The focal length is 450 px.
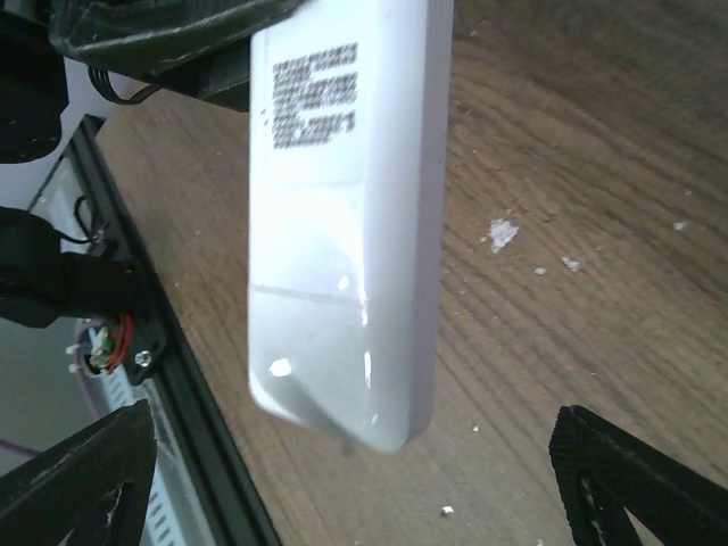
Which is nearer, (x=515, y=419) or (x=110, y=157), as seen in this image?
(x=515, y=419)

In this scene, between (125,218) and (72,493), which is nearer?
(72,493)

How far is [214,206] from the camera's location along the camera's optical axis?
0.419 m

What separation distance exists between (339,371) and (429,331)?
24mm

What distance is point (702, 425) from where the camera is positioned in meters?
0.200

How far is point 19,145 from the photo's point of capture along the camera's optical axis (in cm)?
23.0

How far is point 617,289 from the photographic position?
0.747 feet

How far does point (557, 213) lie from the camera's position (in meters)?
0.250

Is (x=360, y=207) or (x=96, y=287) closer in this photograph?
(x=360, y=207)

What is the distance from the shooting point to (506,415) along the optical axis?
0.808 feet

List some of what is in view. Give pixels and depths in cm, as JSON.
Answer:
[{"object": "remote", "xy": [341, 228], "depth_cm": 10.1}]

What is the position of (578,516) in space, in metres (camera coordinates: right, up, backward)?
(0.041, -0.046, -0.083)

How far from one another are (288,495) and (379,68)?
307 mm

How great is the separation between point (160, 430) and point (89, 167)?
0.370m

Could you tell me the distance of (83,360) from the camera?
0.486 meters

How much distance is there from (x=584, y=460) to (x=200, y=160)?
441 mm

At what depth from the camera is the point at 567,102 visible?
0.258 metres

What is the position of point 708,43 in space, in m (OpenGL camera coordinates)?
(0.177, 0.117, -0.225)
